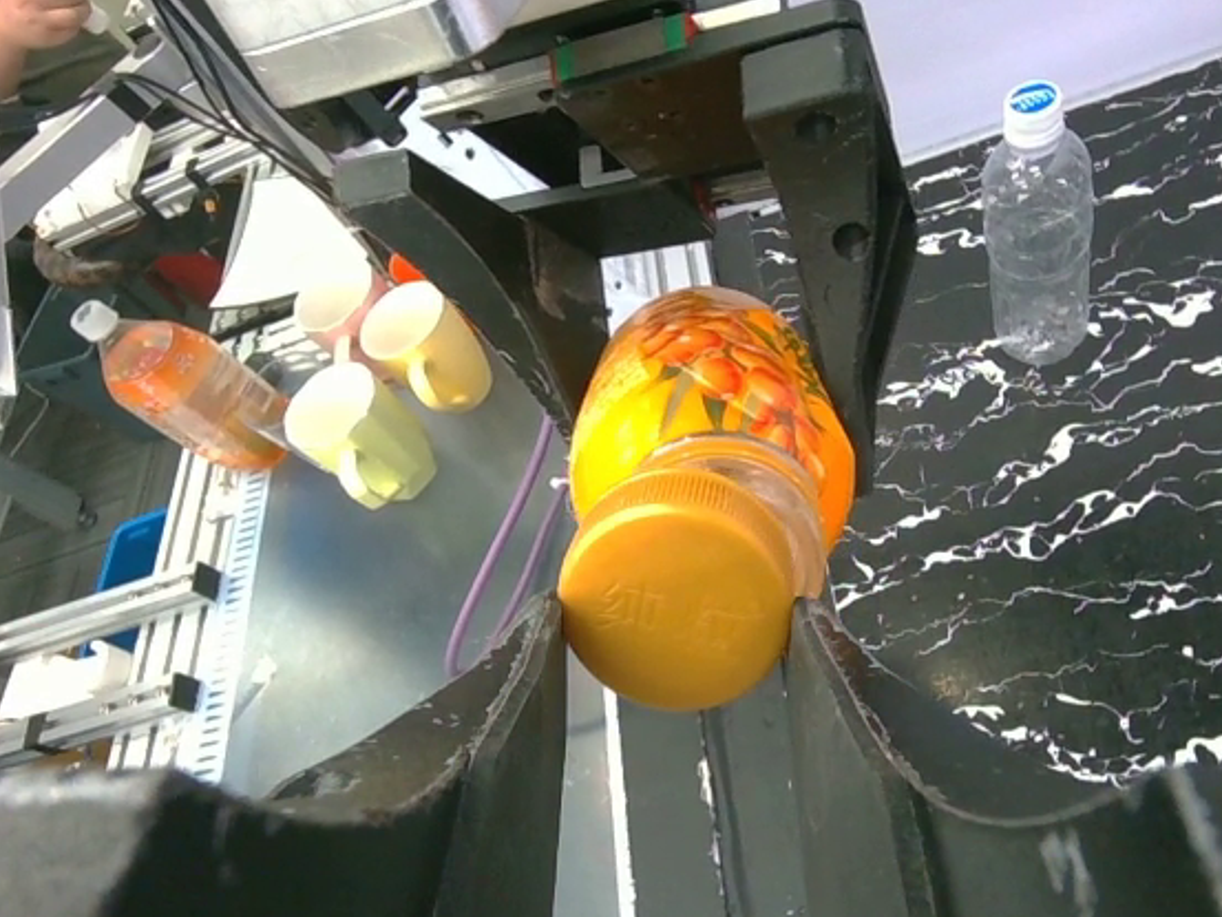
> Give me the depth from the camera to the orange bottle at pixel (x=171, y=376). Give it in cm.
The orange bottle at pixel (x=171, y=376) sits about 73.9 centimetres away.
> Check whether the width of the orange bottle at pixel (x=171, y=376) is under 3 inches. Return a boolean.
false
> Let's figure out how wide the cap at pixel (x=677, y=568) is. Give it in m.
Approximately 0.036 metres.
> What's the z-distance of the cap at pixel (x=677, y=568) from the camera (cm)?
The depth is 13.3 centimetres.
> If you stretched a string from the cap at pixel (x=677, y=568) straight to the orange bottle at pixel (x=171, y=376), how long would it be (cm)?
Just about 76.2 centimetres.
